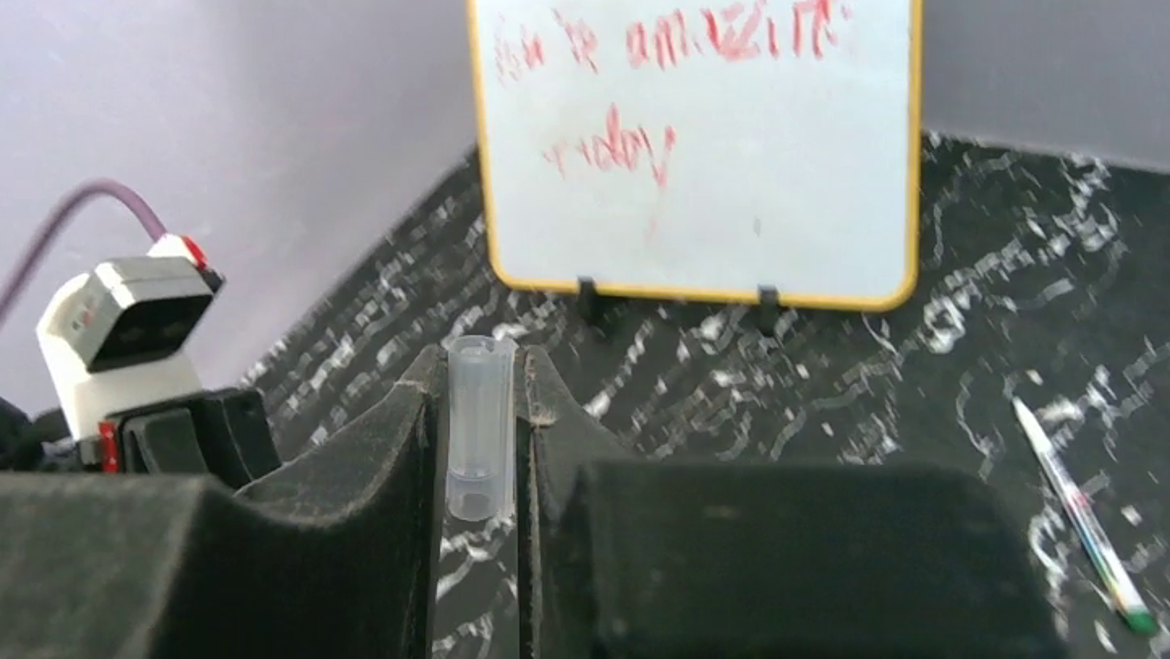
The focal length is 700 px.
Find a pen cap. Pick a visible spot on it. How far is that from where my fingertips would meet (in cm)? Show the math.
Where the fingertips would meet: at (481, 361), depth ~ 14.9 cm
Pen cap: at (476, 355), depth ~ 13.8 cm
Ahead = object depth - fingertip depth = 13.8 - 14.9 = -1.1 cm
Right of the fingertips ~ 0.0 cm
Down from the fingertips ~ -0.2 cm
Distance = sqrt(ahead**2 + right**2 + down**2) = sqrt((-1.1)**2 + 0.0**2 + (-0.2)**2) = 1.1 cm
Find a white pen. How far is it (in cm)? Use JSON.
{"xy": [1073, 497], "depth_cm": 37.8}
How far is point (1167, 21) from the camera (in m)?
0.43
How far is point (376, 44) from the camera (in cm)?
79.2
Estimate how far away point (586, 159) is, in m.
0.58
